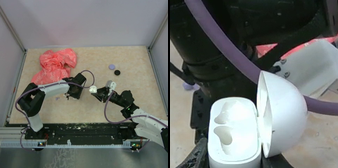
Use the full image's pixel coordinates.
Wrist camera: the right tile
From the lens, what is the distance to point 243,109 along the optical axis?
0.13m

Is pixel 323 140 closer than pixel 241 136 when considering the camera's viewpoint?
No

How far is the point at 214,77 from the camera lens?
232 millimetres

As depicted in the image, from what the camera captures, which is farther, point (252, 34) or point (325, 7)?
point (252, 34)

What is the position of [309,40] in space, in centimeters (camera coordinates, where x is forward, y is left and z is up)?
(19.2, -3.4, 2.7)

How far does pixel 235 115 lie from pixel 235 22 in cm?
8.4

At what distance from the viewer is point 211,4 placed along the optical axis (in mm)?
198

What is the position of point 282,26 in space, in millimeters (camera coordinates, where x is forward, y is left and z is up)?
(190, -17, 35)

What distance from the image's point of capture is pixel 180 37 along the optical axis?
0.691ft

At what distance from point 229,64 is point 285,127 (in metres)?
0.13

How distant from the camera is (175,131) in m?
0.40

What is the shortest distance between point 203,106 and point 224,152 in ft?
0.57

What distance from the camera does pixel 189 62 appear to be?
0.23 meters

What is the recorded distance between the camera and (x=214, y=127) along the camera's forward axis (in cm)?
12.2

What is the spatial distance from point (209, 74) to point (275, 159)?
0.13 meters

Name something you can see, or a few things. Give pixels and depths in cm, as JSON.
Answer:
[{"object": "case", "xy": [234, 148], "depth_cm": 11.2}]

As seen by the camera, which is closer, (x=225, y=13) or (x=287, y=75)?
(x=225, y=13)

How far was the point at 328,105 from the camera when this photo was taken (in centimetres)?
16.1
